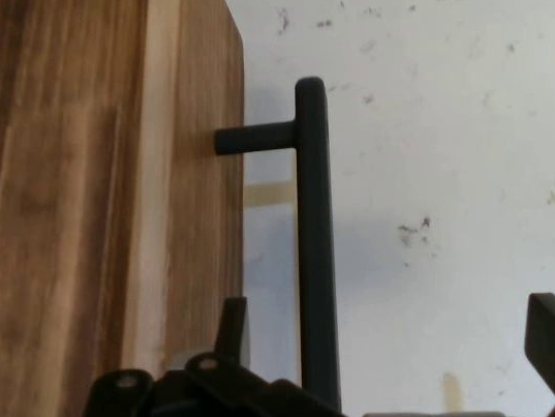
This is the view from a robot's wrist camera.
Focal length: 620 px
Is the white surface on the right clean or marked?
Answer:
It is marked with dark specks and stains.
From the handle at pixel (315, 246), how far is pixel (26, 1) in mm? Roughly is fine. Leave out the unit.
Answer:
167
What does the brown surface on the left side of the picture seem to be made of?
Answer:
Wood
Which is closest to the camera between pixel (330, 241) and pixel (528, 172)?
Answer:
pixel (330, 241)
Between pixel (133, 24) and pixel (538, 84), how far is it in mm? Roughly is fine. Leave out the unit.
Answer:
221
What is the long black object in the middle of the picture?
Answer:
A bar-style pull handle
